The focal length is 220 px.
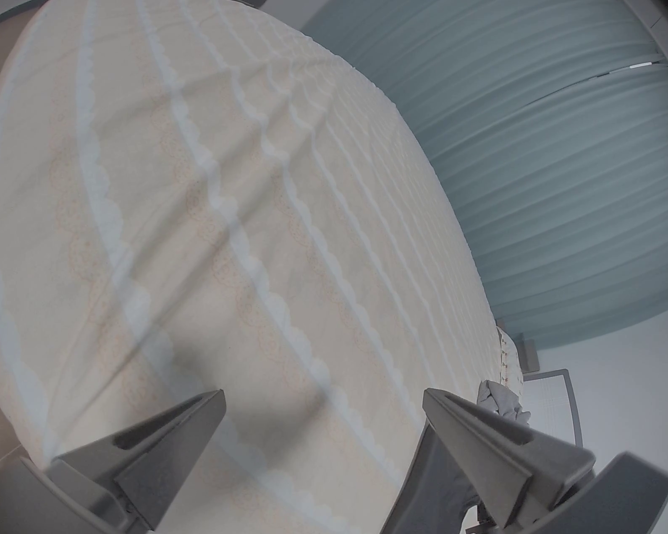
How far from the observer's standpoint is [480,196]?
50.01 inches

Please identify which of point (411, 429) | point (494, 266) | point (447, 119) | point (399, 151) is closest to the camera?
point (411, 429)

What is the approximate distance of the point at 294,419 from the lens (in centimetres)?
12.2

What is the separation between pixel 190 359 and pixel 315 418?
96 millimetres

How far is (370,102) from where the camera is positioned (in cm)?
61.1

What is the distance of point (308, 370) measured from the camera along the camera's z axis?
14.5cm

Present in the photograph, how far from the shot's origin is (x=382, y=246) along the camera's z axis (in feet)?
0.948

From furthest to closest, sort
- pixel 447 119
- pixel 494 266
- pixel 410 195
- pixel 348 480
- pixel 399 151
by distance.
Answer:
pixel 494 266, pixel 447 119, pixel 399 151, pixel 410 195, pixel 348 480

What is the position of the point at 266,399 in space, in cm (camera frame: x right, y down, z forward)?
(-4.1, 8.0, 11.4)

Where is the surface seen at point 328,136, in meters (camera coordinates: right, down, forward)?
(-0.006, -0.187, 0.290)

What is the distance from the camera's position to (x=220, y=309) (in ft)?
0.378

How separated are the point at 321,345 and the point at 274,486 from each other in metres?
0.105

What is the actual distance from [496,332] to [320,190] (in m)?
1.453

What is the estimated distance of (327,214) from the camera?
223 mm

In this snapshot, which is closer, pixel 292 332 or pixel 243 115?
pixel 292 332

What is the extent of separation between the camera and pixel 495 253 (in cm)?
132.1

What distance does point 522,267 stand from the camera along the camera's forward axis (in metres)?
1.243

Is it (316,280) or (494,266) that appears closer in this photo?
(316,280)

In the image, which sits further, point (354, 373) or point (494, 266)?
point (494, 266)

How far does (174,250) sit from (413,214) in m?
0.439

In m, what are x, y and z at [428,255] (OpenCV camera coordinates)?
(0.197, -0.027, 0.436)

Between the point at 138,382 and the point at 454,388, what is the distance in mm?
462

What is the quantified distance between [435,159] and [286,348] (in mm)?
1608
